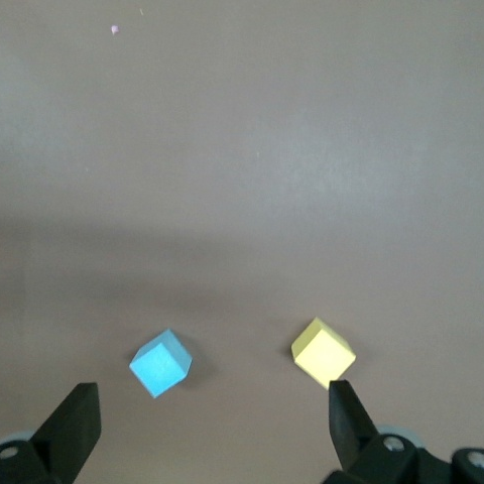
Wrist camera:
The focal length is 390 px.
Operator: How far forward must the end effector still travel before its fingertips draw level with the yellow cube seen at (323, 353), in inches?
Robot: ~14.1 in
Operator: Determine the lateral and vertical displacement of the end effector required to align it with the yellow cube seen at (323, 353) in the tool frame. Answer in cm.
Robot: right by 12.6 cm and down by 13.3 cm
